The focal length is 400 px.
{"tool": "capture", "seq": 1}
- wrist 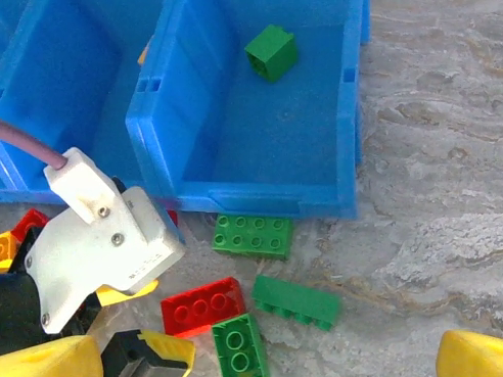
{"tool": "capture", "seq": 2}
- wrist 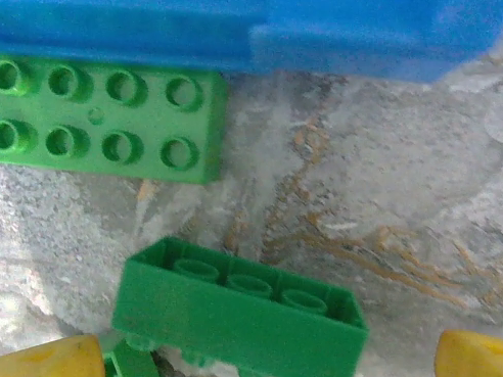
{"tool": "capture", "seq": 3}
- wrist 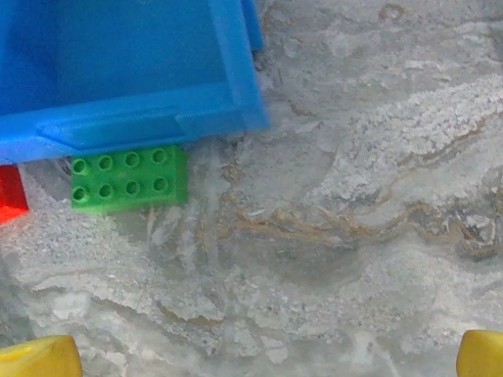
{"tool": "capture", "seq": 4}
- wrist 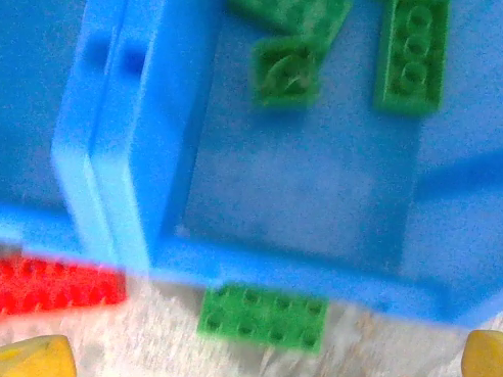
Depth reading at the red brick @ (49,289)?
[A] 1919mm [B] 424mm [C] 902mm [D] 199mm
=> [D] 199mm
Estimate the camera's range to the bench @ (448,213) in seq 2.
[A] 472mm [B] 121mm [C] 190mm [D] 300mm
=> [B] 121mm
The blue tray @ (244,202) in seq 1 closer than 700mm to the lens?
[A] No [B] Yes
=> [B] Yes
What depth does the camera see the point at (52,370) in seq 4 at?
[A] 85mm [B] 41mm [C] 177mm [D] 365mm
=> [A] 85mm
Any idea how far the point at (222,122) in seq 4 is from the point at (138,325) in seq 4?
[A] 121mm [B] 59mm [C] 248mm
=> [A] 121mm
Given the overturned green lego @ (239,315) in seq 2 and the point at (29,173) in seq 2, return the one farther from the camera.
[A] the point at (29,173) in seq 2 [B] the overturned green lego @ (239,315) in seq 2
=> [A] the point at (29,173) in seq 2
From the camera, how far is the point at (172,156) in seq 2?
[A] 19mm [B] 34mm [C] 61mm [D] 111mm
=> [D] 111mm
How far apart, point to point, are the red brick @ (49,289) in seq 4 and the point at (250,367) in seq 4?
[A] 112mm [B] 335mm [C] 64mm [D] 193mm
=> [A] 112mm
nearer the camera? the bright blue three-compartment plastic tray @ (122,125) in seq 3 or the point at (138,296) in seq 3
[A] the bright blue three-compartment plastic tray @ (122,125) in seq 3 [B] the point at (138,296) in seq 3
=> [A] the bright blue three-compartment plastic tray @ (122,125) in seq 3
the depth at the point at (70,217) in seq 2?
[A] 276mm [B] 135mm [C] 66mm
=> [B] 135mm
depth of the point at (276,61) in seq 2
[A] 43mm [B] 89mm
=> [B] 89mm
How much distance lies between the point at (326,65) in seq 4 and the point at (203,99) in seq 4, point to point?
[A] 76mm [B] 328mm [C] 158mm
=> [A] 76mm
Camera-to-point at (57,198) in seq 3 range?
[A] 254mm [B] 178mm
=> [A] 254mm
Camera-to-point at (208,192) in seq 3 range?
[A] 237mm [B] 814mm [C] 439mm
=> [A] 237mm
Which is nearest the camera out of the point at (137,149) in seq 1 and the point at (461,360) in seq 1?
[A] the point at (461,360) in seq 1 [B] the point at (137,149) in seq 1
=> [A] the point at (461,360) in seq 1
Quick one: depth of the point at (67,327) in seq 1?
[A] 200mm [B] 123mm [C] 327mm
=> [A] 200mm
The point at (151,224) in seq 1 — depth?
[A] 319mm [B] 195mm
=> [B] 195mm
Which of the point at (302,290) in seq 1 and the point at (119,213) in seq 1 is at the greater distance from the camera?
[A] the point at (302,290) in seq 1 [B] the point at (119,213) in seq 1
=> [A] the point at (302,290) in seq 1
